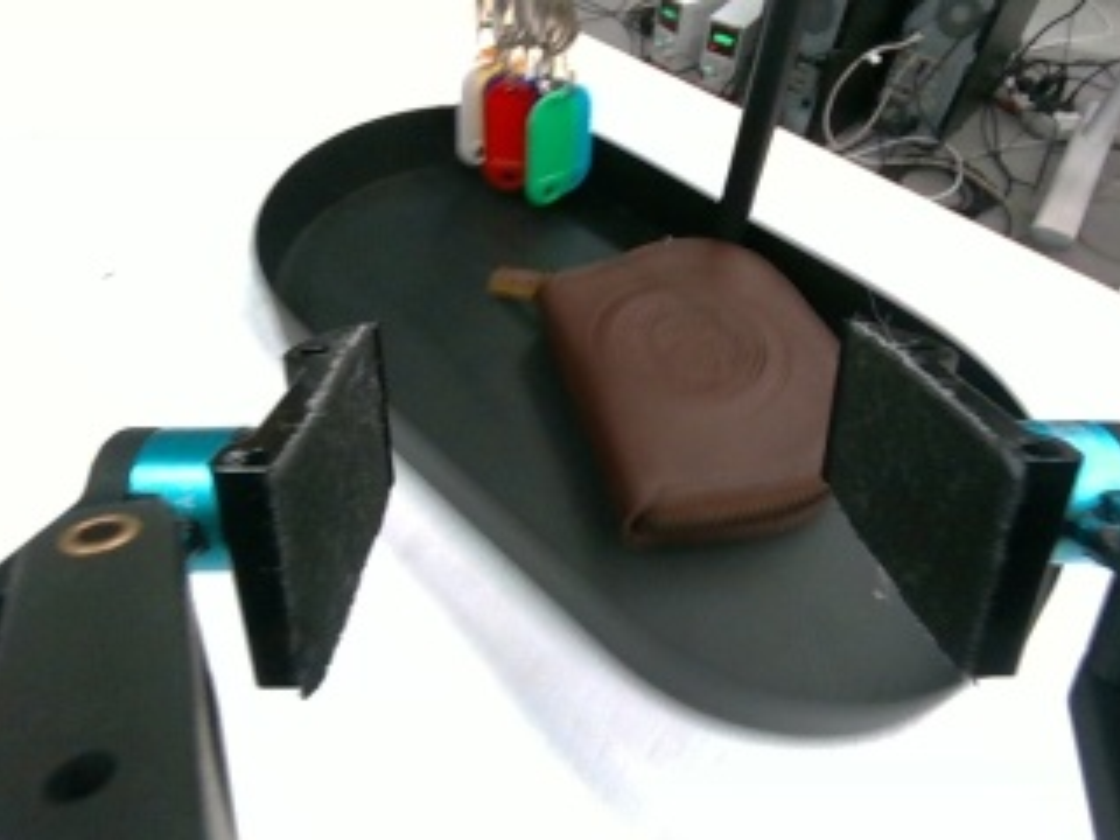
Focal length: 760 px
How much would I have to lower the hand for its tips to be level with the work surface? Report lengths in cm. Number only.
11.3

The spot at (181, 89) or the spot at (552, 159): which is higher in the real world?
spot at (552, 159)

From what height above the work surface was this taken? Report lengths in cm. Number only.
20.5

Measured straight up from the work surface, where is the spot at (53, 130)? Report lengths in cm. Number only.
0.0

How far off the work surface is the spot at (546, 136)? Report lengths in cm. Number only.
4.3

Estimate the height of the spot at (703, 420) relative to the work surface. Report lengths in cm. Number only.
3.0

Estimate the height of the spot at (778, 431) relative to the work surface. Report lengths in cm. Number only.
3.1

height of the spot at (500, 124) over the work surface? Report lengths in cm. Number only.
3.9

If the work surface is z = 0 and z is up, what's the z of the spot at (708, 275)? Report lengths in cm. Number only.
3.2

